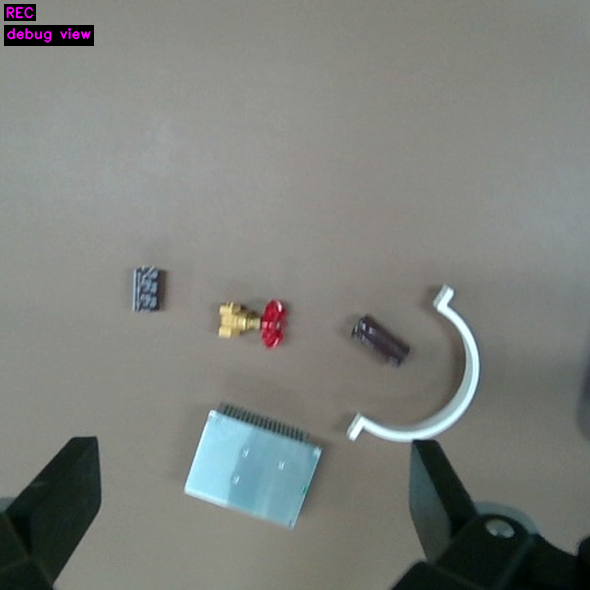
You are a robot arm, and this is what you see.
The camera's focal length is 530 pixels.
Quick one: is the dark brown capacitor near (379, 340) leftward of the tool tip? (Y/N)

N

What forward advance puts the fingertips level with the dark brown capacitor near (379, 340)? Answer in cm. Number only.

40.9

